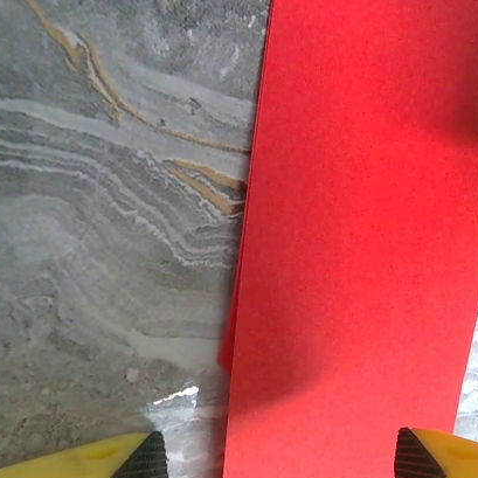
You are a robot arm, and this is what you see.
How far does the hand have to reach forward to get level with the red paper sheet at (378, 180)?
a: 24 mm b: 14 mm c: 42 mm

c

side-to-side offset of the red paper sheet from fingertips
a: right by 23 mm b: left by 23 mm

a

